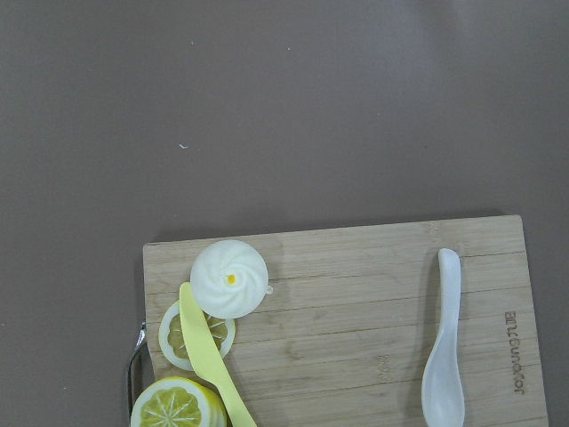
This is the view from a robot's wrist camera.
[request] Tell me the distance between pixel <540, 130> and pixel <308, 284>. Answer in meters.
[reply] 0.272 m
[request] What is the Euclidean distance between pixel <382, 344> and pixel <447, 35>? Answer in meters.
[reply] 0.295 m
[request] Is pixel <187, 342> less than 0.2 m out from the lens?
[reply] No
